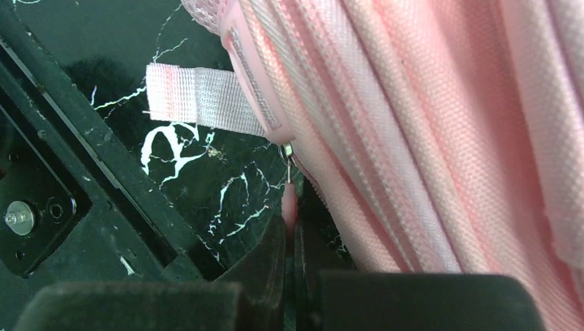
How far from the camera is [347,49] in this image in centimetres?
9.1

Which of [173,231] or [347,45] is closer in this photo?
[347,45]

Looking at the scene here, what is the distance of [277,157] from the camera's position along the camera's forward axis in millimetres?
160

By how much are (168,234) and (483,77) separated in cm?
15.8

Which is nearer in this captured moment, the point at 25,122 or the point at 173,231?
the point at 173,231

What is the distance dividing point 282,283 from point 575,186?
0.072 metres

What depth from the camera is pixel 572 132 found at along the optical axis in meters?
0.079

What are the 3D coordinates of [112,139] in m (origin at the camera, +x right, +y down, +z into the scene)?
(-0.099, -0.014, 0.194)

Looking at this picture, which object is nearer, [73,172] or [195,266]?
[195,266]

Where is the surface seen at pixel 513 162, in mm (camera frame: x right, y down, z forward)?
(60, -1, 95)

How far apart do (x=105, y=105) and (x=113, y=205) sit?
54 mm

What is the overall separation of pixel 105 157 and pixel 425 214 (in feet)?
0.589

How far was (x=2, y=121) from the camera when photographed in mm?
202

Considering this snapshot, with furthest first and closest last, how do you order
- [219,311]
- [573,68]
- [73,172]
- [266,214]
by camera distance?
[73,172], [266,214], [573,68], [219,311]

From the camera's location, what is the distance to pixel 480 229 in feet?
0.318

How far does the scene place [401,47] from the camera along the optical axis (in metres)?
0.092

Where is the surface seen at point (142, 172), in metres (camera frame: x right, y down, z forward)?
(-0.078, 0.004, 0.185)

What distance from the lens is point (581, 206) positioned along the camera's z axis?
0.264 feet

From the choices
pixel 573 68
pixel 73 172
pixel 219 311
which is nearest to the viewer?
pixel 219 311

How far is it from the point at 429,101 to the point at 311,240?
0.052 meters

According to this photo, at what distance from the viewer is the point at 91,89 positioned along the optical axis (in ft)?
0.611

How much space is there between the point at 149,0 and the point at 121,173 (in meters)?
0.091

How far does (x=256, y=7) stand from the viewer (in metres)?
0.097
